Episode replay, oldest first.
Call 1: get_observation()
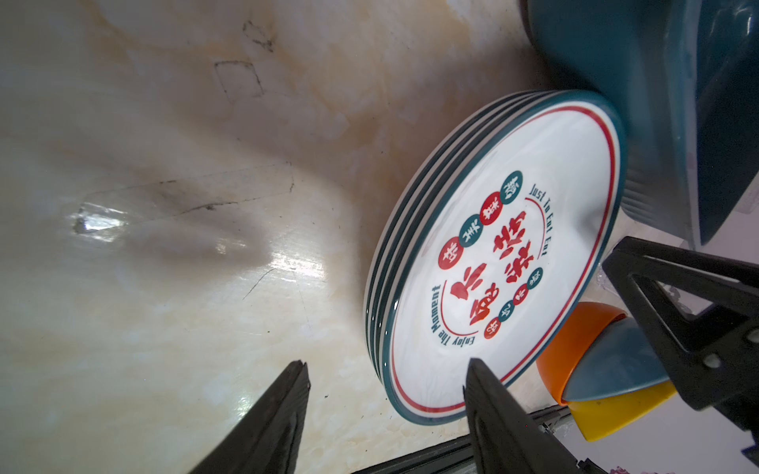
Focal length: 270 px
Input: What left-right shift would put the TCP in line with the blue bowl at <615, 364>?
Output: Right: 7.9 inches
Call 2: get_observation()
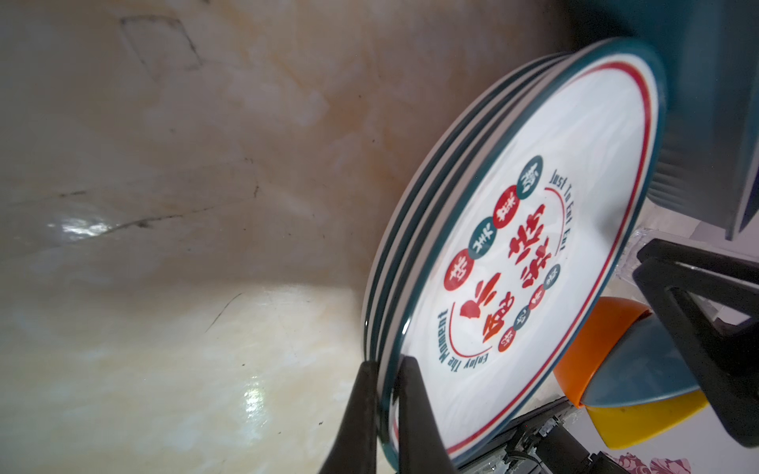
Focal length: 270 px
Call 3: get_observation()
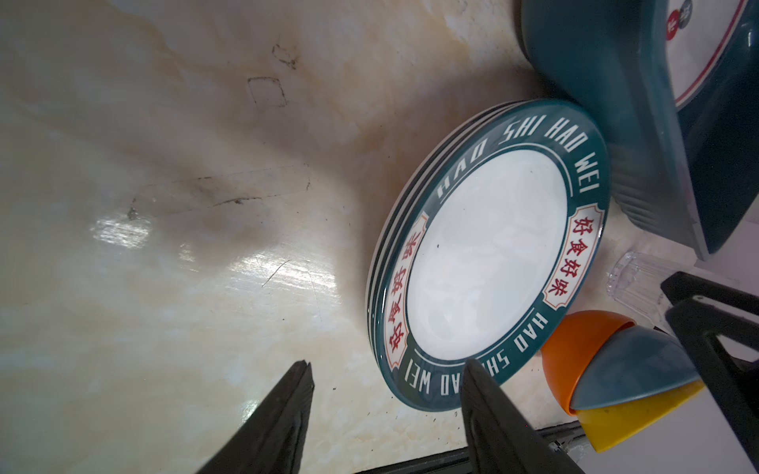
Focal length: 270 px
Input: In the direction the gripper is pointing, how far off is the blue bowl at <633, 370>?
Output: 3.3 inches
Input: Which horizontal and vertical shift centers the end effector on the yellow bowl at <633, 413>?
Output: Right: 8.0 inches; down: 5.3 inches
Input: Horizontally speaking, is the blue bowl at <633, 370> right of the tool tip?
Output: Yes
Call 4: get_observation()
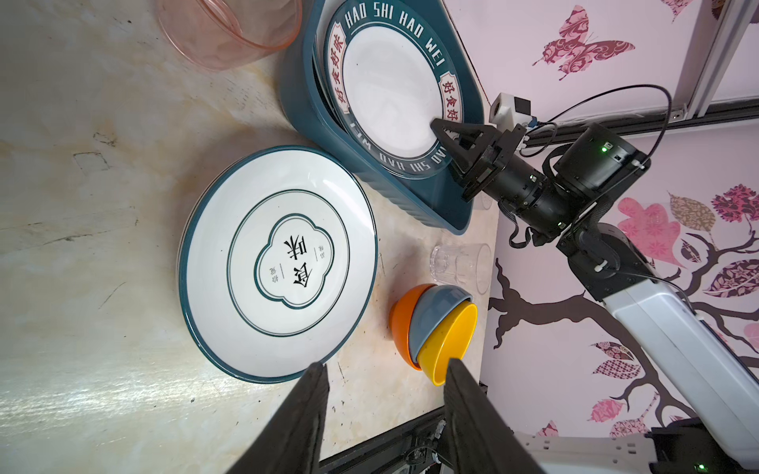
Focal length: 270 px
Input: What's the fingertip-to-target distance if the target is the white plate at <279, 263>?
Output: 7.4 inches
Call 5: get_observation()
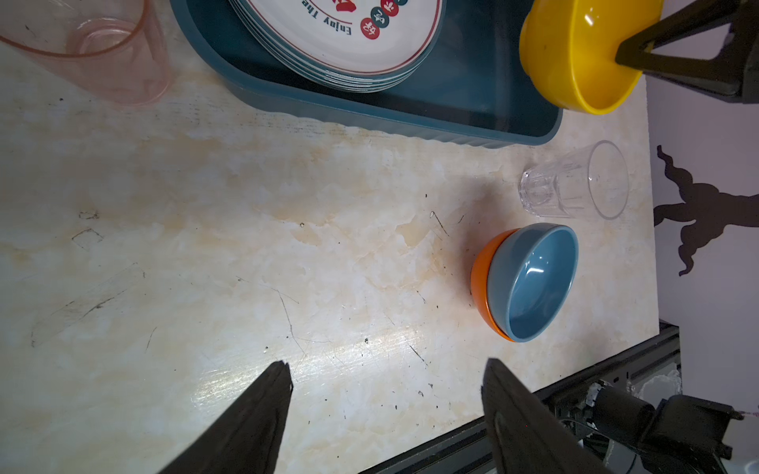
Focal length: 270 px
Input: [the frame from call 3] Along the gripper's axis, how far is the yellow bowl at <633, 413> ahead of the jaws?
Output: 2.5 inches
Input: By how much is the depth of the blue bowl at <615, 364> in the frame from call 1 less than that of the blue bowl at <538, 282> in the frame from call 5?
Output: 3.3 inches
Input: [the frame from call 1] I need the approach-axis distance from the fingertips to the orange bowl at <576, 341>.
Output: 4.6 inches
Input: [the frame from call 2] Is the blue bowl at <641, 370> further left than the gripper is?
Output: No
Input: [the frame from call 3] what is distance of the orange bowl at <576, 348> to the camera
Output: 10.1 inches
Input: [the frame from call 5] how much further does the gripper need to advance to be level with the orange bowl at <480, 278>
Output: 6.2 inches
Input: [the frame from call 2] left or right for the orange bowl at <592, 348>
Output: Right
